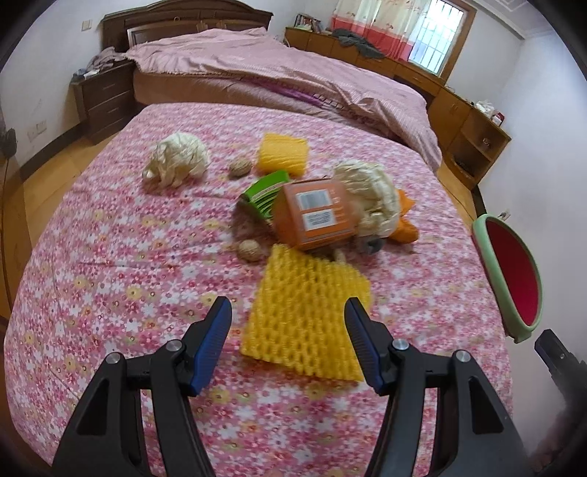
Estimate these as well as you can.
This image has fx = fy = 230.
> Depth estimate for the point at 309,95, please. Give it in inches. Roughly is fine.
roughly 29 in
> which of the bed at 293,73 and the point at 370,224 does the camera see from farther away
the bed at 293,73
